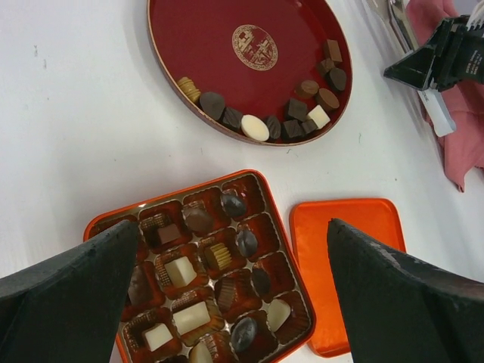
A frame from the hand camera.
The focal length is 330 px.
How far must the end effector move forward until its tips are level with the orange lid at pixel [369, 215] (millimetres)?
About 179 millimetres.

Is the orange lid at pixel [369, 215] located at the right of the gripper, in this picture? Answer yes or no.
Yes.

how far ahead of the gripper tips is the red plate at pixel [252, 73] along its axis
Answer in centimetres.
About 30.7 centimetres.

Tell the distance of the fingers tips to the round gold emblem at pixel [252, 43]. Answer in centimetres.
About 36.5 centimetres.

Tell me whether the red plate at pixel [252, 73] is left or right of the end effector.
Right.

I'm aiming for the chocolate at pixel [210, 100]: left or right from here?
Left.

